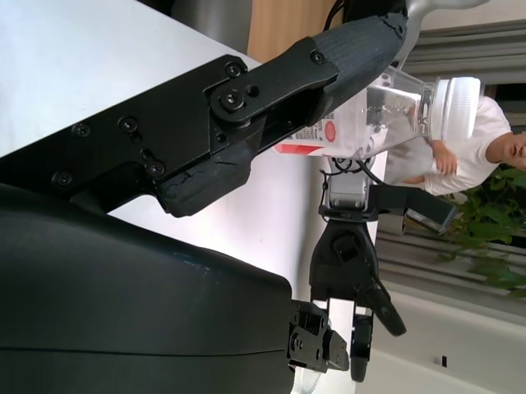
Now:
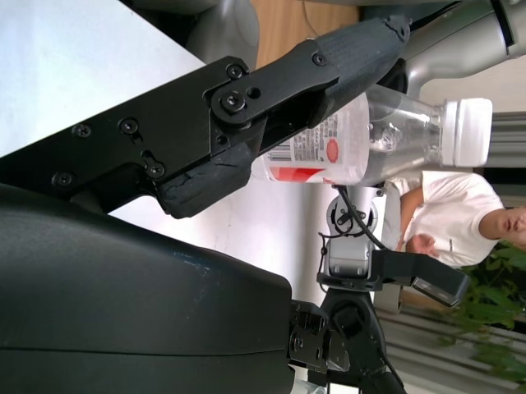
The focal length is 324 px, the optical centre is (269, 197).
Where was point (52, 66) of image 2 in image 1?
[59, 71]
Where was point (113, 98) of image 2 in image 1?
[119, 89]
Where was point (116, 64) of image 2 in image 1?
[116, 55]
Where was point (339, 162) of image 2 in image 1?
[336, 142]
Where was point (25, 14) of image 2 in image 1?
[26, 24]
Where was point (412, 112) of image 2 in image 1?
[405, 90]
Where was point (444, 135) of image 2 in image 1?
[433, 111]
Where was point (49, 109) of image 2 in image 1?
[65, 114]
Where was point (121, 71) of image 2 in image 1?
[122, 61]
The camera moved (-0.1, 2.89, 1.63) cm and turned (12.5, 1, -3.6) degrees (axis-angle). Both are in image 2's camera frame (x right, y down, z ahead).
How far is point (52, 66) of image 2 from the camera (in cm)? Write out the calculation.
Match in image 1: (59, 71)
Lens distortion: small
With the camera's turn undone = (59, 71) rotated by (-12.5, -1, 3.6) degrees = (70, 134)
Parallax in y = 134 - 66 = 68 px
Pixels from centre = 134 - 197 = -63 px
Depth = (focal length * move down - pixels from centre * move ahead) / parallax = (324 * 2.89 - (-63) * 1.63) / 68 = (936.36 - (-102.69)) / 68 = 1039.05 / 68 = 15.3 cm
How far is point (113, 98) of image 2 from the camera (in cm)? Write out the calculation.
Match in image 1: (119, 89)
Lens distortion: small
With the camera's turn undone = (119, 89) rotated by (-12.5, -1, 3.6) degrees = (124, 154)
Parallax in y = 154 - 98 = 56 px
Pixels from centre = 154 - 197 = -43 px
Depth = (focal length * move down - pixels from centre * move ahead) / parallax = (324 * 2.89 - (-43) * 1.63) / 56 = (936.36 - (-70.09)) / 56 = 1006.45 / 56 = 18.0 cm
